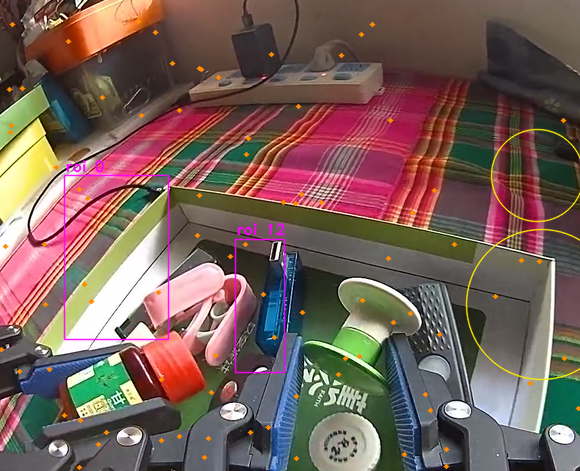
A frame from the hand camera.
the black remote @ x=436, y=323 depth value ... 13.0 cm
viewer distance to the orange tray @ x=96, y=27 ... 39.7 cm
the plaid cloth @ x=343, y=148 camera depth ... 28.5 cm
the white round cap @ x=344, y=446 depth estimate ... 11.0 cm
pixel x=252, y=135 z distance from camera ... 34.4 cm
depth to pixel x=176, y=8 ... 49.1 cm
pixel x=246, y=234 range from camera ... 22.9 cm
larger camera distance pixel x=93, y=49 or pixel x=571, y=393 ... Pixel x=93, y=49
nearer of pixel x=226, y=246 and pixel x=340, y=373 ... Pixel x=340, y=373
